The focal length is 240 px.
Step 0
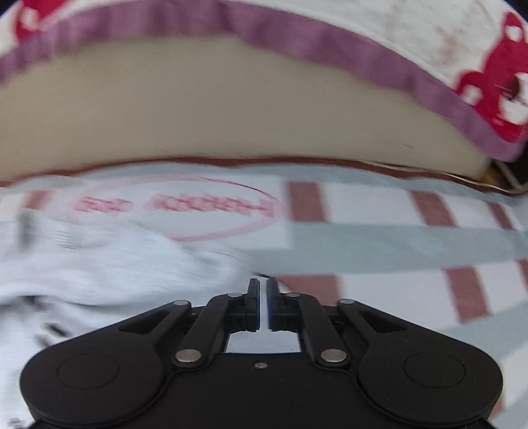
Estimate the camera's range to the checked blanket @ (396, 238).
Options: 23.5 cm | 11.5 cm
23.5 cm
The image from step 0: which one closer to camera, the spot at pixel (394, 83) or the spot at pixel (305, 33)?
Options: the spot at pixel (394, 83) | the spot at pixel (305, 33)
the spot at pixel (305, 33)
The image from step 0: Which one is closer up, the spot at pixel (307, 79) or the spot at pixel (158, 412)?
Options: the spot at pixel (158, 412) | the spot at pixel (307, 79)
the spot at pixel (158, 412)
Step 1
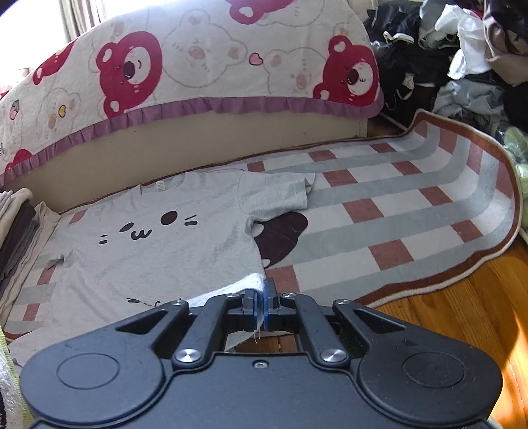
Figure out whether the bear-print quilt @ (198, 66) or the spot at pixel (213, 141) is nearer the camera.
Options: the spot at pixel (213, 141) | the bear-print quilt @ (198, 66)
the bear-print quilt @ (198, 66)
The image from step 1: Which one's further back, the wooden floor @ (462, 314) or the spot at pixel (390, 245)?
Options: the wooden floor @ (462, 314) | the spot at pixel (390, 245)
the spot at pixel (390, 245)
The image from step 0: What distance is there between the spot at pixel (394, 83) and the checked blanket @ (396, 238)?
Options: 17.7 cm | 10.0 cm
17.7 cm
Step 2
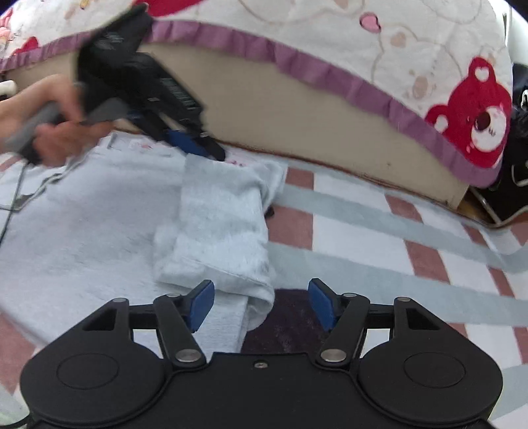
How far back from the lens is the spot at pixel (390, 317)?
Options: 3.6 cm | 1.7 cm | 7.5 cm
7.5 cm
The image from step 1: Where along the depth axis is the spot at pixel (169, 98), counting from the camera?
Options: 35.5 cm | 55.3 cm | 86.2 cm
55.3 cm
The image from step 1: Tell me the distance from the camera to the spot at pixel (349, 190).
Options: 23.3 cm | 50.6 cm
50.6 cm
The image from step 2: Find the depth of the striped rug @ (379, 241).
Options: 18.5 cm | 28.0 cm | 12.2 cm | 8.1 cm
28.0 cm
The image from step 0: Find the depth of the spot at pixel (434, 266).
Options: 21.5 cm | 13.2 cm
21.5 cm
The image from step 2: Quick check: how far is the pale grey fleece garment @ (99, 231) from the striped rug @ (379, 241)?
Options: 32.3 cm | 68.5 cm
32.3 cm
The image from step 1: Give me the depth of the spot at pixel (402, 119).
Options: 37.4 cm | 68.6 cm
68.6 cm
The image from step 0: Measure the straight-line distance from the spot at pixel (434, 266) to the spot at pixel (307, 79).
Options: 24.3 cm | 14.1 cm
24.3 cm
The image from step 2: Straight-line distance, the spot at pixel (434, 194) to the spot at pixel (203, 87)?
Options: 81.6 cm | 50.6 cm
50.6 cm
